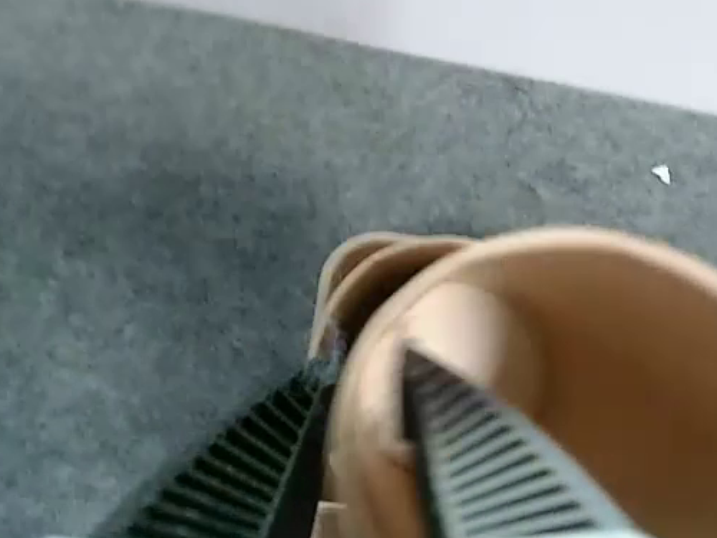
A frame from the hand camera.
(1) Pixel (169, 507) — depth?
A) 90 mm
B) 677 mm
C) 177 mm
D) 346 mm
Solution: A)
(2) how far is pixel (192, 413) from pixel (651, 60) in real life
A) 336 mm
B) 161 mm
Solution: A)
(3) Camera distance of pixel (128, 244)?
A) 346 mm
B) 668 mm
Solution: A)
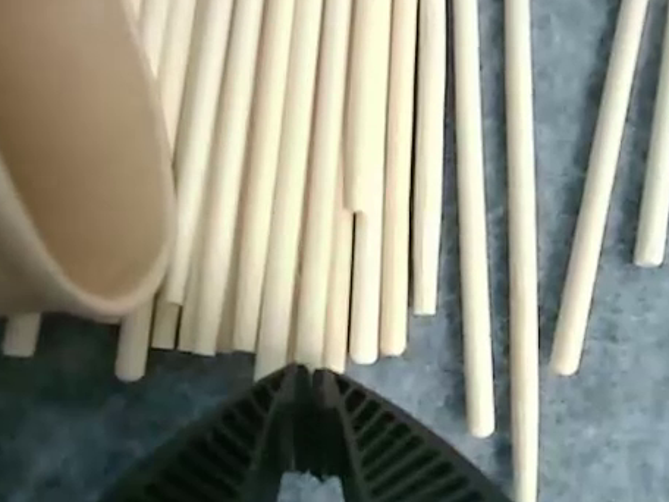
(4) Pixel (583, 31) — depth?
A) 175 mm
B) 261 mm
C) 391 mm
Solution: A)
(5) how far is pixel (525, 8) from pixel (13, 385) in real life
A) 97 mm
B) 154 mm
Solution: B)
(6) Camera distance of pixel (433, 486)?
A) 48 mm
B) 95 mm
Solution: B)
